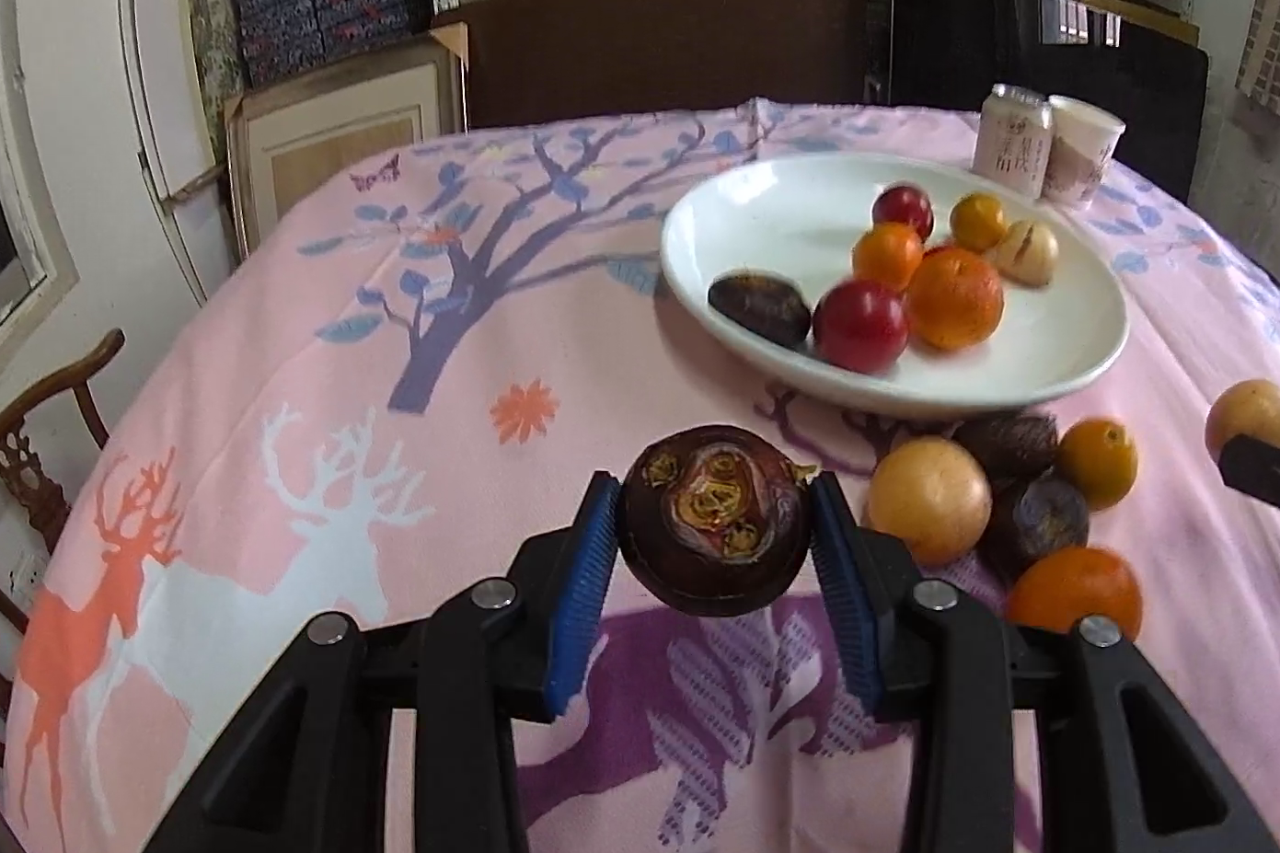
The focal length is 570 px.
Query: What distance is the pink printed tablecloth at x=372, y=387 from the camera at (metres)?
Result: roughly 0.247 m
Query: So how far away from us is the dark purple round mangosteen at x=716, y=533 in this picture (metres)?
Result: roughly 0.104 m
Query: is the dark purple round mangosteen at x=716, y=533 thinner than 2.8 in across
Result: yes
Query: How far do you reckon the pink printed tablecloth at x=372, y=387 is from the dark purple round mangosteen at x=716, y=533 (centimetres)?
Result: roughly 22.4 cm
